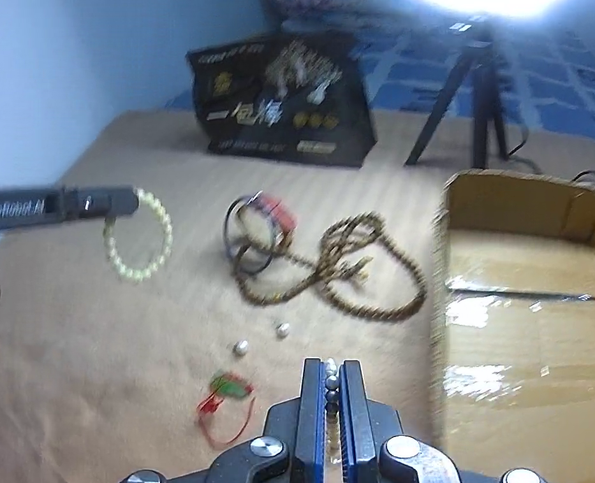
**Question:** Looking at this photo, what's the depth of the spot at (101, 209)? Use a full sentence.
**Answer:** The distance from the camera to the spot at (101, 209) is 20.7cm.

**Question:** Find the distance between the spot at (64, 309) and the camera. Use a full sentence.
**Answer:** The z-distance from the camera to the spot at (64, 309) is 37.5cm.

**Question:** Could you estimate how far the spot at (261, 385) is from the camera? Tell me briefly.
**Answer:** The camera depth at the spot at (261, 385) is 27.9cm.

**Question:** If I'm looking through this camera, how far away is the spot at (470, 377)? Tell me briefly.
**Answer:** The spot at (470, 377) sits 24.5cm from the camera.

